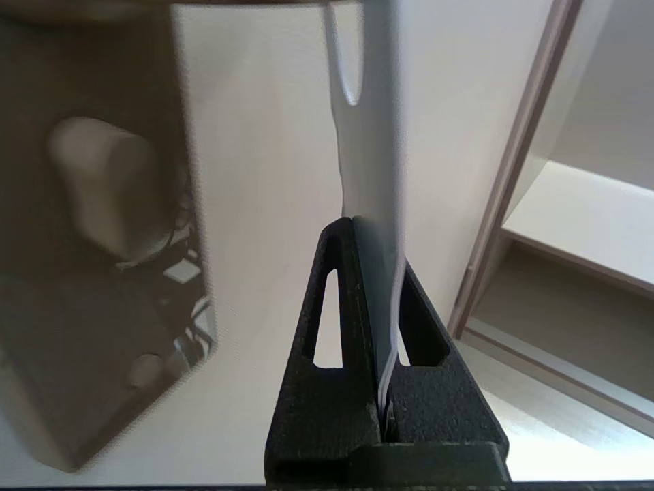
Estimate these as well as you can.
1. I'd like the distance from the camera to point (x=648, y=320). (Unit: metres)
1.373 metres
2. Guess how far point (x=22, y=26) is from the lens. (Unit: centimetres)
9.9 centimetres
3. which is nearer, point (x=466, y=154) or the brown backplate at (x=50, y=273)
The brown backplate at (x=50, y=273)
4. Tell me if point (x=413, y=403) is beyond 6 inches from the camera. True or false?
False
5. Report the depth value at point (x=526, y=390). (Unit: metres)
1.195 metres
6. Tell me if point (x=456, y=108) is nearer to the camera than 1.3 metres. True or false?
True
